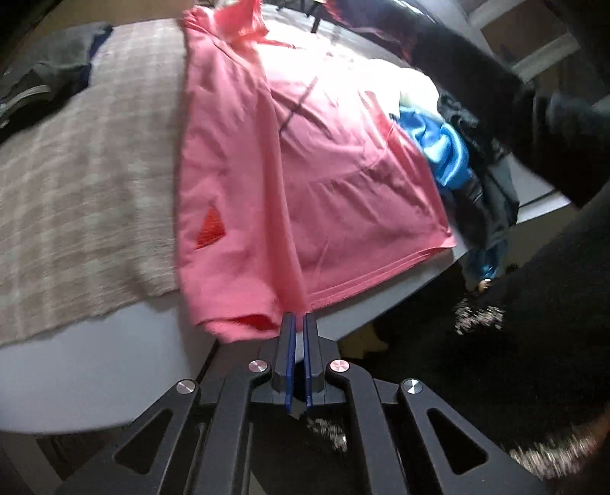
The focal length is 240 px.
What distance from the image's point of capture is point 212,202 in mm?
173

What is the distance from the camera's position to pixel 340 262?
22.2 centimetres

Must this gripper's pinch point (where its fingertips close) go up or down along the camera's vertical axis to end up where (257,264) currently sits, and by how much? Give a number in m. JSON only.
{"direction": "up", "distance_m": 0.029}

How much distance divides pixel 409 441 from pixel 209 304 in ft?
0.45

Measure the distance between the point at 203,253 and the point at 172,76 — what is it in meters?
0.24

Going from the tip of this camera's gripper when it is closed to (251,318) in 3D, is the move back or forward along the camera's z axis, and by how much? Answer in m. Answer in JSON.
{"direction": "forward", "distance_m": 0.025}

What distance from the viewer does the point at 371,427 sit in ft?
0.16

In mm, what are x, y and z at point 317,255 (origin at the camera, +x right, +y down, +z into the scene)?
(14, -1, 212)

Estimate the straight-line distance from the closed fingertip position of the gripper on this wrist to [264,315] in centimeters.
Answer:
3.9

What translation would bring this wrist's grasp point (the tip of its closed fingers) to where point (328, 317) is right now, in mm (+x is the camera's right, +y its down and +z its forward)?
(23, 18, 70)

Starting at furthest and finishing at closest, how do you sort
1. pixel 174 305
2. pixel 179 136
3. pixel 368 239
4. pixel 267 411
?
pixel 368 239
pixel 179 136
pixel 174 305
pixel 267 411

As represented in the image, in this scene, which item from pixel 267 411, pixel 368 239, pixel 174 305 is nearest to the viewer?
pixel 267 411

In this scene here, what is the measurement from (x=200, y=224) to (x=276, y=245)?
2.46 inches

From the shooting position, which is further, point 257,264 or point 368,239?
point 368,239

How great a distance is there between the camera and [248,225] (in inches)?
7.27

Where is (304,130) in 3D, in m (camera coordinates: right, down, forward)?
(0.004, -0.153, 0.254)

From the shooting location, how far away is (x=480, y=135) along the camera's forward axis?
0.34 metres

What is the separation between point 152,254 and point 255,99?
0.19 meters

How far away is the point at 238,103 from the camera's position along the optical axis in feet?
0.66

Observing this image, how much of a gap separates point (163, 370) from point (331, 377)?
0.13m

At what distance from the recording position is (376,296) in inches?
9.12

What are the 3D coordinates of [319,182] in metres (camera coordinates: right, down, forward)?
(0.018, -0.078, 0.238)

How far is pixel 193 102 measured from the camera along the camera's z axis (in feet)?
0.59

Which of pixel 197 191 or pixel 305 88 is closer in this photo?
pixel 197 191

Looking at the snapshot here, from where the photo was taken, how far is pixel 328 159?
25.5 centimetres

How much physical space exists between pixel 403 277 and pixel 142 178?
289 millimetres

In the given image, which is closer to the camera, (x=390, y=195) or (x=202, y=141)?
(x=202, y=141)
